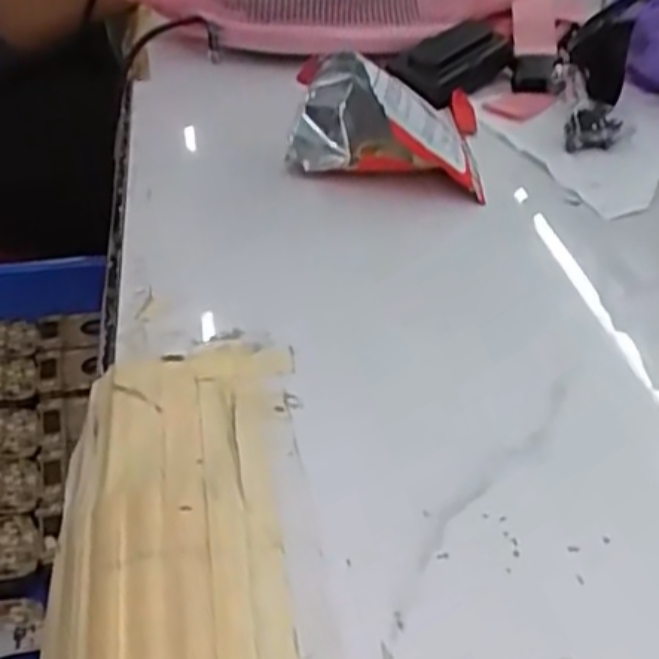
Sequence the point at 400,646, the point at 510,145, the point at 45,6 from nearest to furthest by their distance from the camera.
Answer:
the point at 400,646
the point at 510,145
the point at 45,6

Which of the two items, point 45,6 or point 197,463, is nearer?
point 197,463

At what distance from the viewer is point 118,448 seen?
315 mm

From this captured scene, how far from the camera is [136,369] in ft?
1.142

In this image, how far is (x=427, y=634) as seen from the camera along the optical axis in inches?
10.39

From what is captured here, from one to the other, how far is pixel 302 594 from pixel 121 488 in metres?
0.075

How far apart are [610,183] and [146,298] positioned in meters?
0.283

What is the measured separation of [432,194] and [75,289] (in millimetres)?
336

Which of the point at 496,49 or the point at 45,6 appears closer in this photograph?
the point at 496,49

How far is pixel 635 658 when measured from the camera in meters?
0.263

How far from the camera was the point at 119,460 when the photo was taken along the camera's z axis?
310mm

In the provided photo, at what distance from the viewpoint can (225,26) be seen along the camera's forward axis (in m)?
0.595

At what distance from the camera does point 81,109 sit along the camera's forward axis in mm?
867

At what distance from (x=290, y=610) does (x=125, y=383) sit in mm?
124

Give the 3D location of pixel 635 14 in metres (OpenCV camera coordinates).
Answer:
(0.198, -0.204, 0.541)

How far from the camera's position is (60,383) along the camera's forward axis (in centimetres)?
63.9

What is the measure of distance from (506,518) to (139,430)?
0.139m

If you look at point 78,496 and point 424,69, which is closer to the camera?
point 78,496

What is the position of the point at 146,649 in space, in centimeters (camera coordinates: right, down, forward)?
(-5.3, 9.2, 24.6)

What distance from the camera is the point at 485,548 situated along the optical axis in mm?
291

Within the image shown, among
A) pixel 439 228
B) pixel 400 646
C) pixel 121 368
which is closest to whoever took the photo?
pixel 400 646

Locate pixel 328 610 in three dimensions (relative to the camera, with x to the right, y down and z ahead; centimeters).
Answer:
(0.0, 8.8, 26.6)
